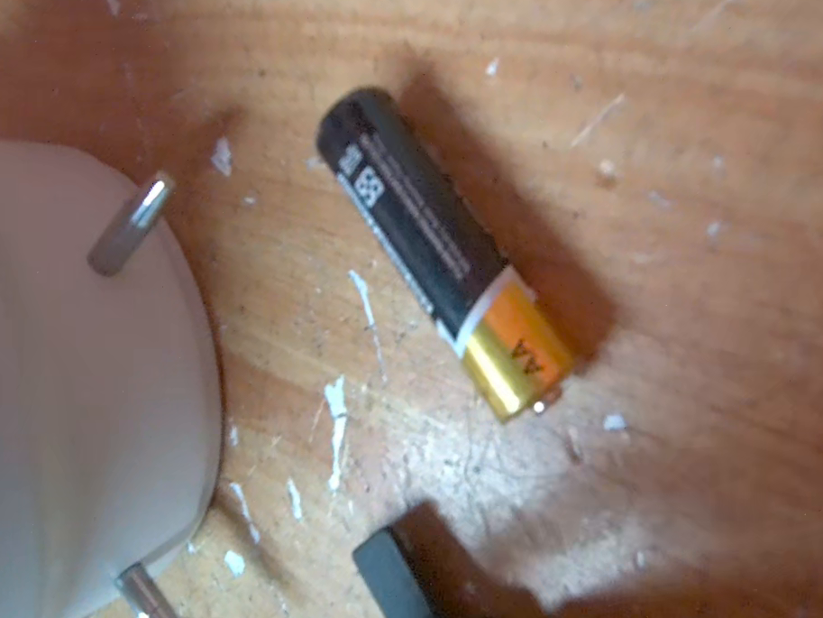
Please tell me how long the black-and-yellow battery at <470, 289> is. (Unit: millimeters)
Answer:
49 mm
